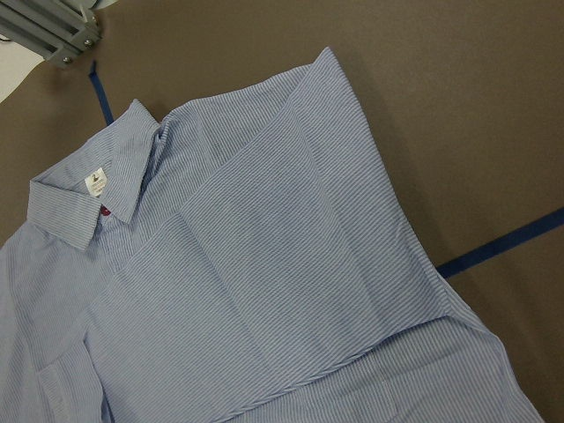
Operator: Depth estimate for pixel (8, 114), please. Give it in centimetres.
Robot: Around 49.3 centimetres.
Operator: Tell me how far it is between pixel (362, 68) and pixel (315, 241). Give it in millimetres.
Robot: roughly 148 millimetres
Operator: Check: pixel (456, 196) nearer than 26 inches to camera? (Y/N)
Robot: Y
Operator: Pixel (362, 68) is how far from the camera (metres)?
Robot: The camera is 0.337 metres from pixel (362, 68).
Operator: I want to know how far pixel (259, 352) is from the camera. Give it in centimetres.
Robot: Maybe 32.9 centimetres.
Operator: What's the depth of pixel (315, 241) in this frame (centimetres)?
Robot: Close to 32.5 centimetres.
